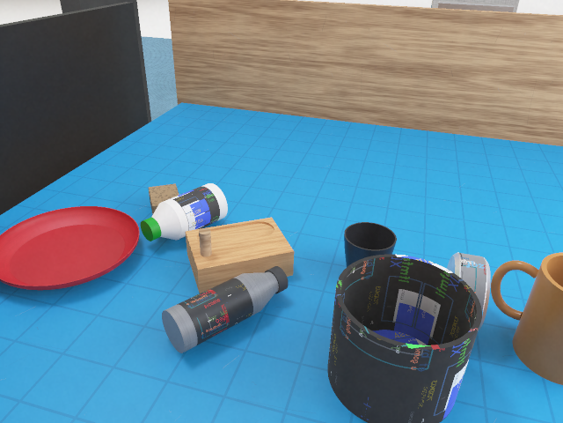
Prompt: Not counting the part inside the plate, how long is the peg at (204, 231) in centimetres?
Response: 3.3

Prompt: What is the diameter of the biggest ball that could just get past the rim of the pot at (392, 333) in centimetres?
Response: 11.7

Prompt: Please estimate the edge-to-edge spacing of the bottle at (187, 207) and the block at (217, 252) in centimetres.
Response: 2.1

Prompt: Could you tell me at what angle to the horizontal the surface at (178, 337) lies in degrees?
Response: 89

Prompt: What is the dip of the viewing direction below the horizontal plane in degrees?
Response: 30

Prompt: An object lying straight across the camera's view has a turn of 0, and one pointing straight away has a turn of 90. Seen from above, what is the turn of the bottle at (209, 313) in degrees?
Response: 40

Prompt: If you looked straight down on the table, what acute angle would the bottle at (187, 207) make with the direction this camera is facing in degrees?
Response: 42

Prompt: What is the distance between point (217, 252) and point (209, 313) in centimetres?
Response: 11.1

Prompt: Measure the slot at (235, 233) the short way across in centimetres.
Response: 4.0

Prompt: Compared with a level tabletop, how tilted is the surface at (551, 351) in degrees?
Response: 90

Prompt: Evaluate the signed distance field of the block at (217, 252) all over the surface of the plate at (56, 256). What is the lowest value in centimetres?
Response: 6.3

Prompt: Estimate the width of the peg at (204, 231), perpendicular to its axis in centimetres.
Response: 1.4

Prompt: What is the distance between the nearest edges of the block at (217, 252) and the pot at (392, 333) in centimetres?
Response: 12.0

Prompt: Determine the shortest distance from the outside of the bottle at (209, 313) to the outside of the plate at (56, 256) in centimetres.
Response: 11.8

